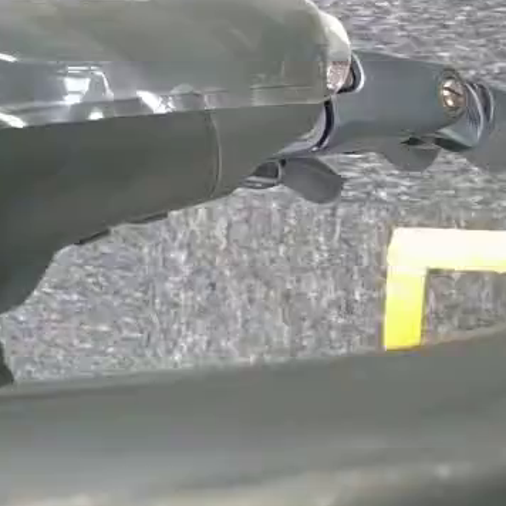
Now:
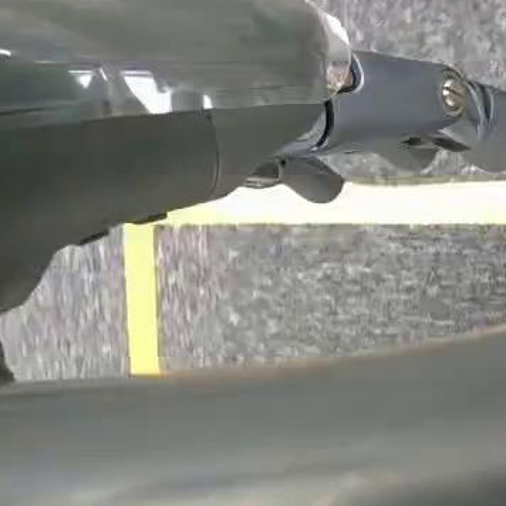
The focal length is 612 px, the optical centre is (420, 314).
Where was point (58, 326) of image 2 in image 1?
[108, 316]
